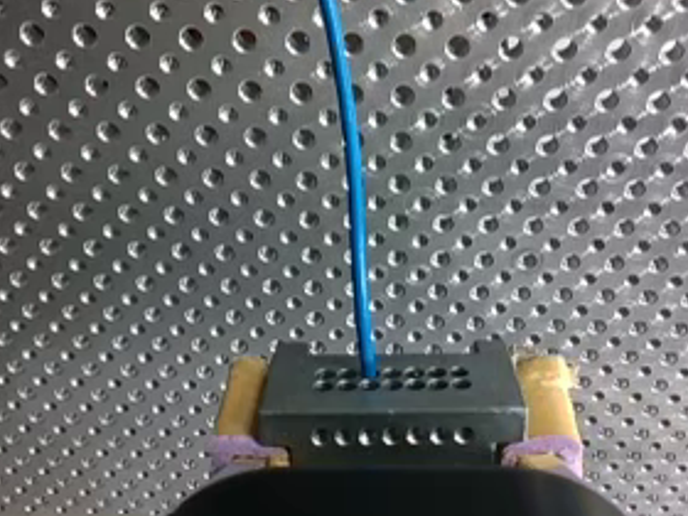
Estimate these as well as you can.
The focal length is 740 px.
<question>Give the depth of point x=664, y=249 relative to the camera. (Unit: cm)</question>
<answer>32.7 cm.</answer>
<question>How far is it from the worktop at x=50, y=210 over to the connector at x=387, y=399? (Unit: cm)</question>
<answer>26.7 cm.</answer>
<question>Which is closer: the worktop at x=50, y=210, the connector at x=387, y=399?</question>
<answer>The connector.</answer>
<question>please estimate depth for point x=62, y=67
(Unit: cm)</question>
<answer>29.6 cm.</answer>
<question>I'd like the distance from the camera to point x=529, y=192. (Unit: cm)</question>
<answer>31.4 cm.</answer>
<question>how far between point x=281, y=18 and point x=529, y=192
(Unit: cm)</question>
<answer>12.4 cm.</answer>
